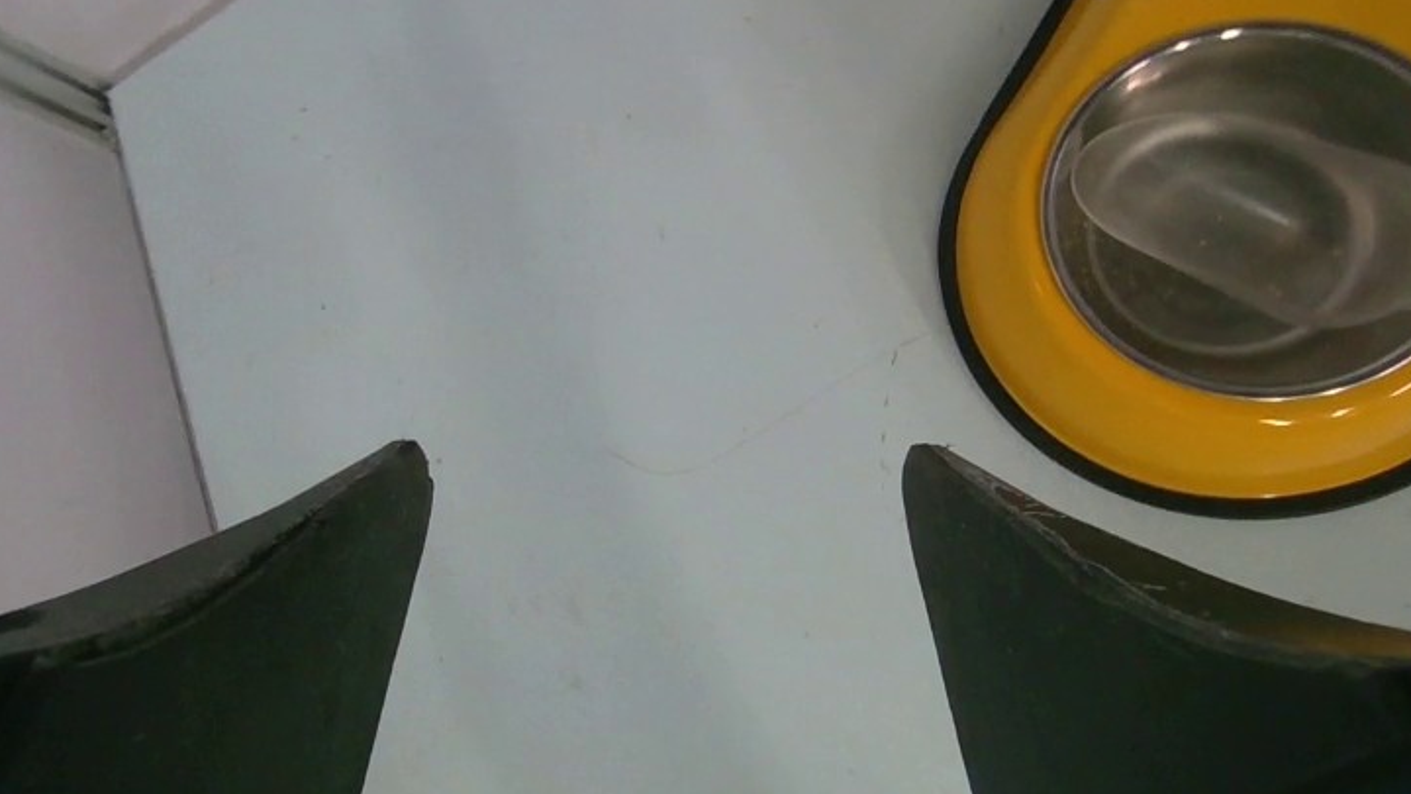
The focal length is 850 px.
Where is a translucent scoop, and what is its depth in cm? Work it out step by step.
Position in the image: (1290, 218)
Opposite edges: (1261, 310), (1319, 139)
Size in pixels = √((1319 - 1261)² + (310 - 139)²) = 181 px
Actual size ≈ 6.7 cm
Depth = focal length · actual size / size in pixels = 850 · 6.7 / 181 = 31.5 cm
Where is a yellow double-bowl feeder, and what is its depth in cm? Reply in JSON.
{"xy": [1272, 2], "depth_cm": 30.6}
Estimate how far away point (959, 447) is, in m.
0.354
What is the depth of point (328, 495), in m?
0.113
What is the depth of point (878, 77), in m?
0.394
